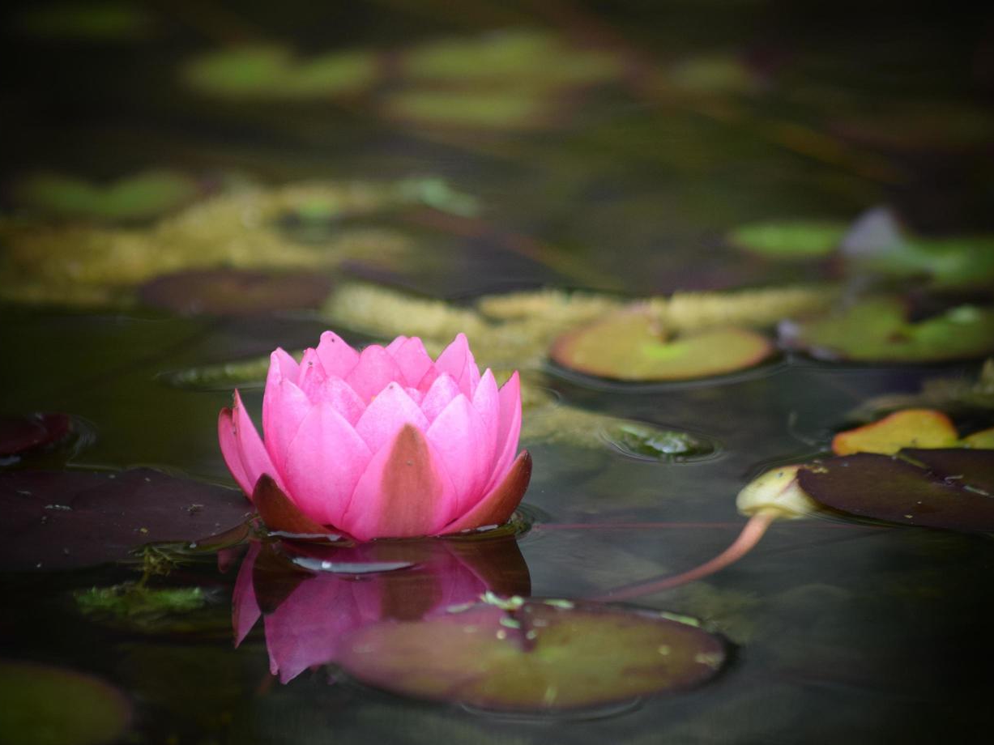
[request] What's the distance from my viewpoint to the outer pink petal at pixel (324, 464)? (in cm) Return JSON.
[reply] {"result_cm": 60.4}
